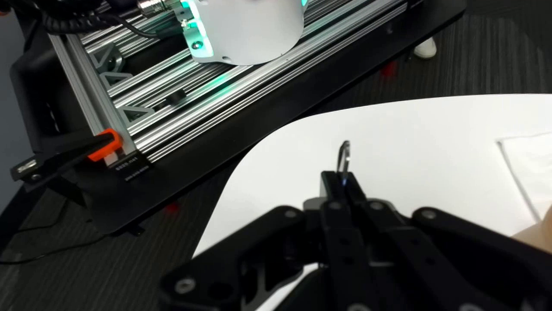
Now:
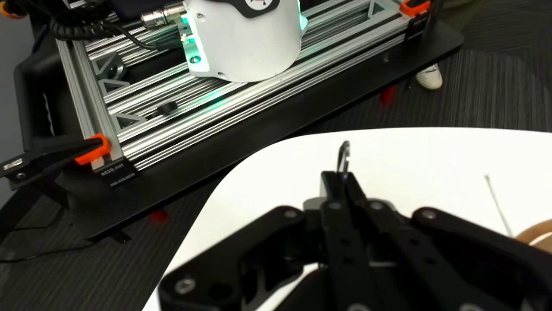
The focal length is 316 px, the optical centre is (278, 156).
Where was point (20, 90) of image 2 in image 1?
[19, 90]
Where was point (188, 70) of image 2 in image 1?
[191, 56]
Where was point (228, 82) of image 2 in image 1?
[233, 66]
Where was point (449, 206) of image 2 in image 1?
[465, 174]
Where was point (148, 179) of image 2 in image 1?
[162, 170]
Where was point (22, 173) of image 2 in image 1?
[37, 175]
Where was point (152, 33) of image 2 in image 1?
[147, 20]
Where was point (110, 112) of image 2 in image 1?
[116, 106]
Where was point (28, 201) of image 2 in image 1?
[30, 201]
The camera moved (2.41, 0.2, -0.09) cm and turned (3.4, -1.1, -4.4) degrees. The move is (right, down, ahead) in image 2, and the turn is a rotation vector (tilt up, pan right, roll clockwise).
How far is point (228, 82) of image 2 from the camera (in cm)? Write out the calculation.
Same point in image 1: (233, 66)
Lens distortion: small
With the camera's turn undone = (233, 66) rotated by (-3.4, 1.1, 4.4) degrees = (246, 83)
Shift in x = 246 - 228 = 18 px
Pixels from centre = 246 - 278 = -32 px
Depth = (focal length * move right - pixels from centre * move ahead) / shift = (316 * 2.41 - (-32) * (-0.09)) / 18 = (761.56 - 2.88) / 18 = 758.68 / 18 = 42.1 cm
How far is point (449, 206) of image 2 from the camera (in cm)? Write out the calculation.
Same point in image 1: (465, 174)
Lens distortion: small
With the camera's turn undone = (465, 174) rotated by (-3.4, 1.1, 4.4) degrees = (472, 208)
Shift in x = 472 - 449 = 23 px
Pixels from centre = 472 - 278 = 194 px
Depth = (focal length * move right - pixels from centre * move ahead) / shift = (316 * 2.41 - 194 * (-0.09)) / 23 = (761.56 - (-17.46)) / 23 = 779.02 / 23 = 33.9 cm
